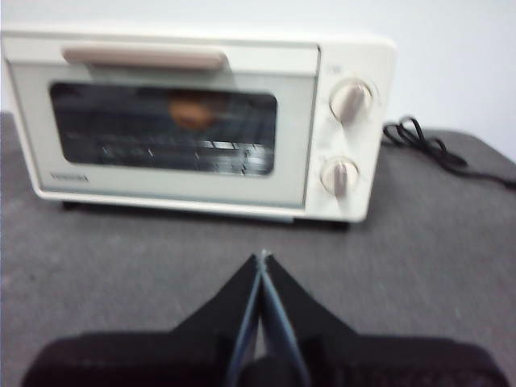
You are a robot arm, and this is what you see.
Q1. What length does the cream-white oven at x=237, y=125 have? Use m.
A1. 0.355 m

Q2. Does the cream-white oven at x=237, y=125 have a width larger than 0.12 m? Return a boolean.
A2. True

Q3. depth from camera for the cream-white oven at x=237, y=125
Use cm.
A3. 34.9 cm

